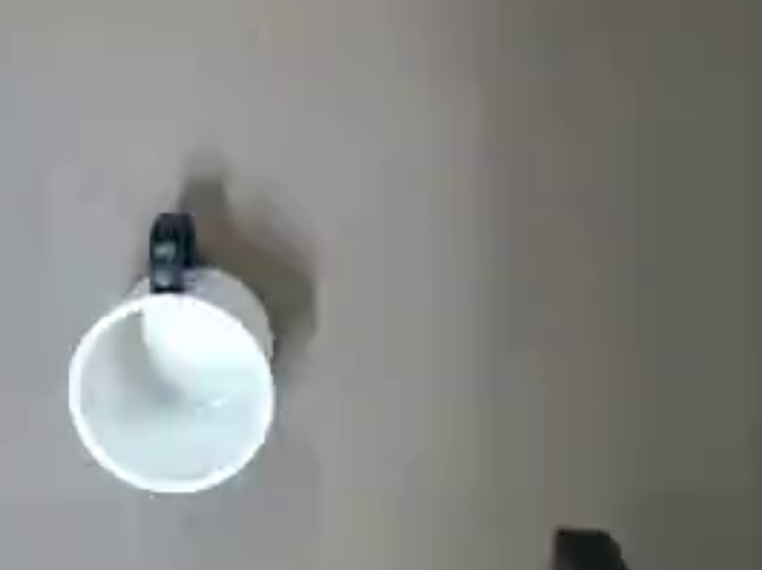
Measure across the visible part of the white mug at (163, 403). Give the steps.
Real size ≈ 11.1 cm
Endpoints: (118, 475), (241, 284)
Apparent size = √((241 - 118)² + (475 - 284)²) = 227 px
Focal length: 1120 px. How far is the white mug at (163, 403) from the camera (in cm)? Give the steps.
Depth = focal length · real size / apparent size = 1120 · 11.1 / 227 = 54.8 cm
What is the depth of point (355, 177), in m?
0.587
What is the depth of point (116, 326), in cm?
58.8
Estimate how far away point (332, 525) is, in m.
0.617
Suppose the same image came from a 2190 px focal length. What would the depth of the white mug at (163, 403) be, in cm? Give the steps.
Depth = focal length · real size / apparent size = 2190 · 11.1 / 227 = 107.1 cm
